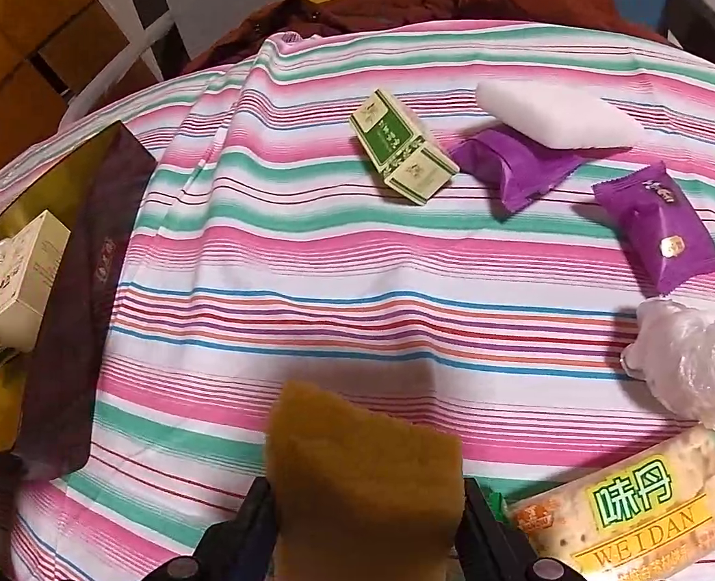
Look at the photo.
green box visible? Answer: yes
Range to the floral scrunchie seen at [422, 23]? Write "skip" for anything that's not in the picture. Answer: skip
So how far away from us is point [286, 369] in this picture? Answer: approx. 0.192 metres
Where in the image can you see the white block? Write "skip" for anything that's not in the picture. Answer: [557, 113]
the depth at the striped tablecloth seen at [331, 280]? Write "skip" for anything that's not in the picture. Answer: approx. 0.215 metres
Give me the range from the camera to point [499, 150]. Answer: approx. 0.195 metres
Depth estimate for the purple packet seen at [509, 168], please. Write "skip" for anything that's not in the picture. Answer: approx. 0.193 metres
